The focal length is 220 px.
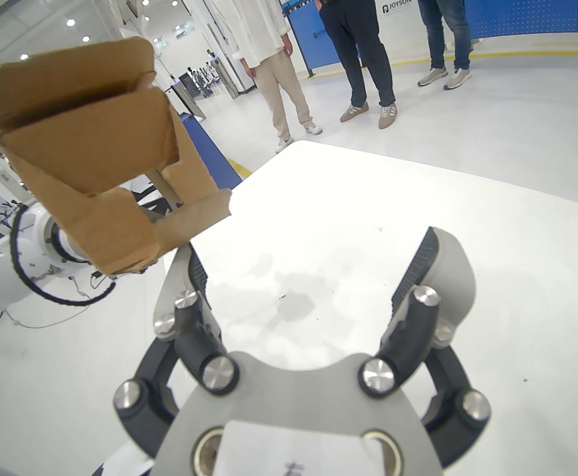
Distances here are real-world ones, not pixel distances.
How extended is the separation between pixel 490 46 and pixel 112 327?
167.41 inches

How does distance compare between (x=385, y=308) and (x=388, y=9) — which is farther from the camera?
(x=388, y=9)

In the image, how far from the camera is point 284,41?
181.2 cm

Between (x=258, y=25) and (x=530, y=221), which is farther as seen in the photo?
(x=258, y=25)

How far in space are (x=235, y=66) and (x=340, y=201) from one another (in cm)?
565.4

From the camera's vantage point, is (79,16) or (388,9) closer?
(388,9)

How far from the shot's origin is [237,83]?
498.9 cm

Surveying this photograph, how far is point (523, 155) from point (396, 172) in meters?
1.246

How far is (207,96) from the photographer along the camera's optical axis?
5431 mm

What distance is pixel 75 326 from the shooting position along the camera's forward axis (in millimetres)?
1655

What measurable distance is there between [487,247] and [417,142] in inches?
62.08

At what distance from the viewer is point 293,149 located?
75.7cm

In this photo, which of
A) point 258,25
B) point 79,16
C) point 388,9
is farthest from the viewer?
point 79,16

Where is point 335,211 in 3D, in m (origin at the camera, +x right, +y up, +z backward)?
(0.092, 0.031, -0.462)

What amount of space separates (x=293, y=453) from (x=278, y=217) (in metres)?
0.490

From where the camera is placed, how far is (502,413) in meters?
0.181

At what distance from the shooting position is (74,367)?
52.37 inches

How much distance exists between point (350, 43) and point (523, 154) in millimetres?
1484

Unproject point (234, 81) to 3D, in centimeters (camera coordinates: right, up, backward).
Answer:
(-138.9, 337.4, -497.1)

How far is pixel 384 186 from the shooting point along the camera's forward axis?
453mm

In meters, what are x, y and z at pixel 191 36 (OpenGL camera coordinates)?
(-2.408, 4.445, -4.819)

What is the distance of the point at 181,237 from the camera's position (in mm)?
106

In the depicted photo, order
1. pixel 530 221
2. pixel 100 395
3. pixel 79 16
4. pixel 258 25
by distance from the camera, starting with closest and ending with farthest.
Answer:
1. pixel 530 221
2. pixel 100 395
3. pixel 258 25
4. pixel 79 16
